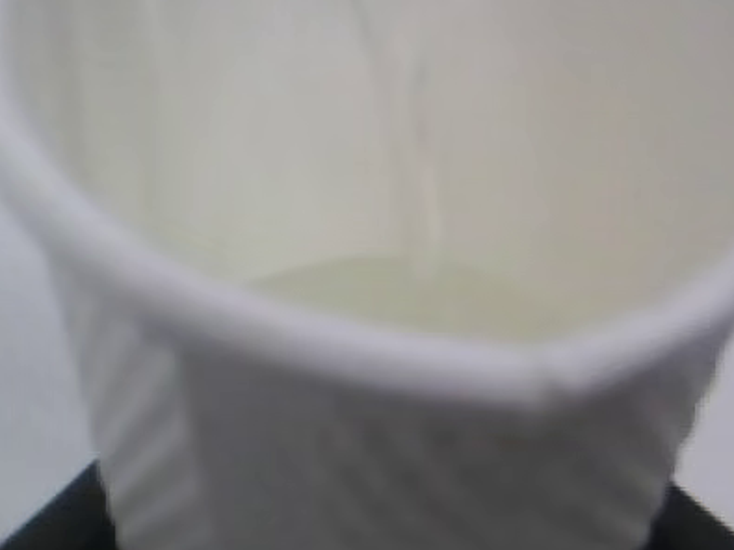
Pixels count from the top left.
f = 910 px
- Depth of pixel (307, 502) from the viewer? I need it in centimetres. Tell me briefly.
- Pixel (307, 502) lies at roughly 6.8 centimetres from the camera.
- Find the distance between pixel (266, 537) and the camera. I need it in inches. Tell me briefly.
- The depth of pixel (266, 537) is 2.9 inches.
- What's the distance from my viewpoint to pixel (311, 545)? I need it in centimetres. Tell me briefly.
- Looking through the camera, pixel (311, 545) is about 7.1 centimetres away.
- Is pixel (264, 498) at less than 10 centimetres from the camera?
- yep
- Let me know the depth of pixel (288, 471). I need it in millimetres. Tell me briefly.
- From the viewpoint of this photo, pixel (288, 471) is 67 millimetres away.
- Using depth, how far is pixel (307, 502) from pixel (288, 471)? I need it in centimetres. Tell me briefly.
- The real-world distance between pixel (307, 502) and pixel (288, 471) is approximately 0.3 centimetres.
